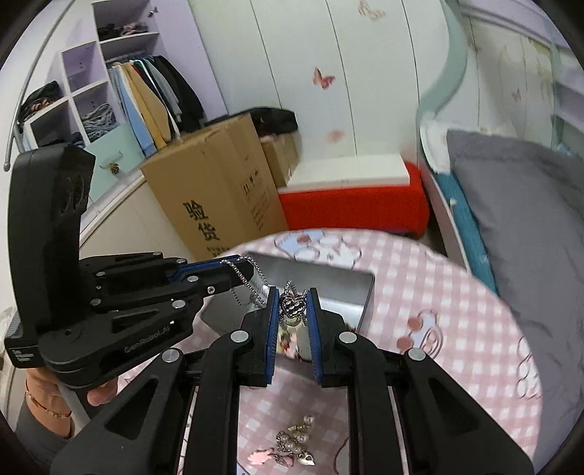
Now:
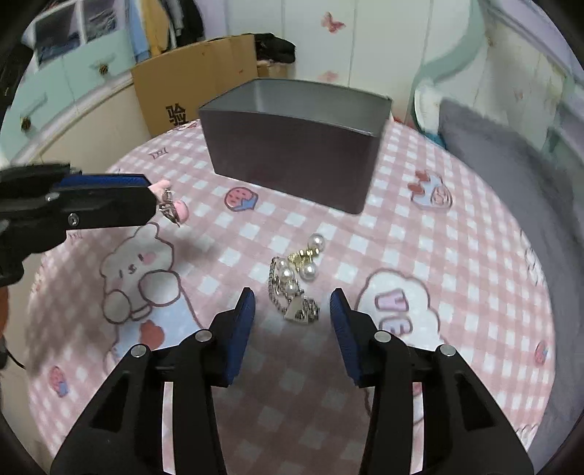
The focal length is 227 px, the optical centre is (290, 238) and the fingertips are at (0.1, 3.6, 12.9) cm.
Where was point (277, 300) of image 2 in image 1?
[282, 458]
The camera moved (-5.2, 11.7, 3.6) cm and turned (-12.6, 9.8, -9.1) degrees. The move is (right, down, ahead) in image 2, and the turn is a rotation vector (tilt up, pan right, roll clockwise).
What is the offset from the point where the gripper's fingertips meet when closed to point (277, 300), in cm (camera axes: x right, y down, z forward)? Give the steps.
In image 1: (282, 458)
Lens distortion: too large to triangulate
Depth ≈ 12.5 cm
Right of the camera = (x − centre x) × depth / focal length = (277 − 290) × 12.5 / 227 = -0.7 cm
Down from the camera = (y − centre y) × depth / focal length = (300 − 238) × 12.5 / 227 = 3.4 cm
From the fingertips = (right, down, depth) − fingertips = (-0.7, 3.4, 12.5) − (0.1, 3.6, 12.9) = (-0.8, -0.2, -0.4) cm
Between the fingers? yes
